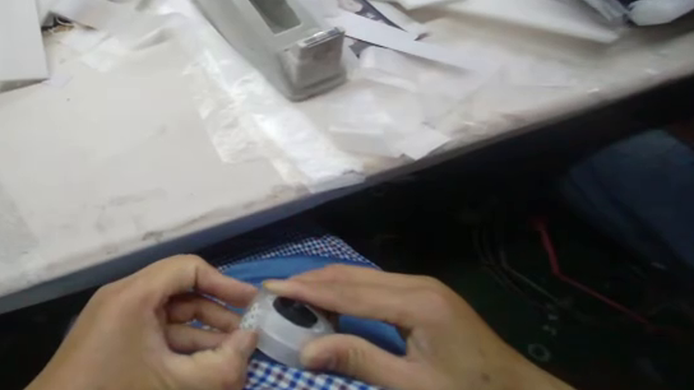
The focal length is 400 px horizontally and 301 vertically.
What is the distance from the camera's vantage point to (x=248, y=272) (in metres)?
0.42

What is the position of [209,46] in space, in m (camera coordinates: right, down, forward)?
(-0.133, -0.198, 0.365)

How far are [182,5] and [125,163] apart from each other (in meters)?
0.25

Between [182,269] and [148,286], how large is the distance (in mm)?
22

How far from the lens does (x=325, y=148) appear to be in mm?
362

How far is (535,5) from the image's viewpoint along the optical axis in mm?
436

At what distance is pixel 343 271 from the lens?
0.939 feet

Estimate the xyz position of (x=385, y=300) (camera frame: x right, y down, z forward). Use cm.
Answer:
(1.5, 6.9, 26.0)

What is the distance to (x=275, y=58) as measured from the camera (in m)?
0.34

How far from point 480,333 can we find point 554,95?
0.940ft

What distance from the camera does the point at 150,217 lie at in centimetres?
33.7

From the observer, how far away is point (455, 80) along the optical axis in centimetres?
40.9

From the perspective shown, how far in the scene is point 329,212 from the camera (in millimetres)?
1042

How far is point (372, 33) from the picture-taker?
15.56 inches

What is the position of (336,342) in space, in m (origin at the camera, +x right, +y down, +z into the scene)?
(-0.011, 0.093, 0.245)
